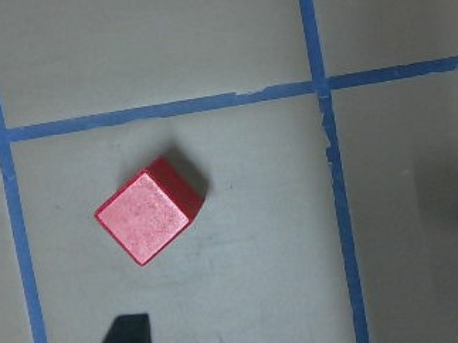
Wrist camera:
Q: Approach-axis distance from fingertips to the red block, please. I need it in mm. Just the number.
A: 275
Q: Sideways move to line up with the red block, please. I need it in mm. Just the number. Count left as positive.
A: 109
